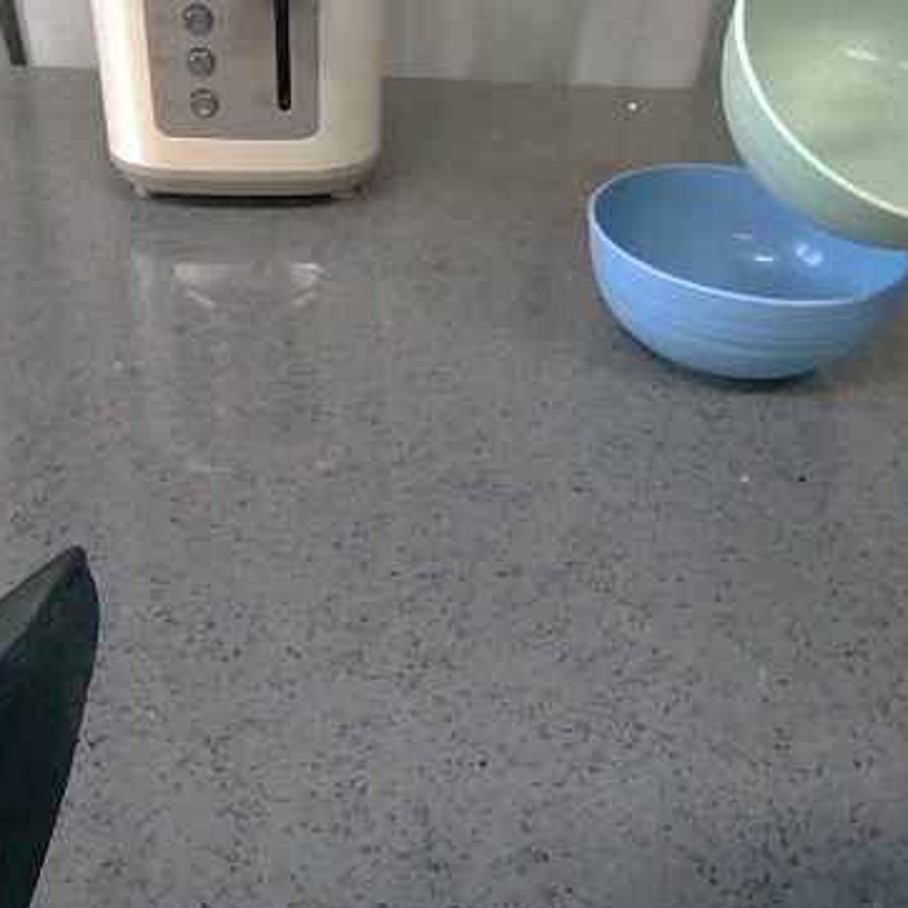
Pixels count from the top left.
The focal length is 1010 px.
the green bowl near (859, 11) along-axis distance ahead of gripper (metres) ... 0.361
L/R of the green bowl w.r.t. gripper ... right
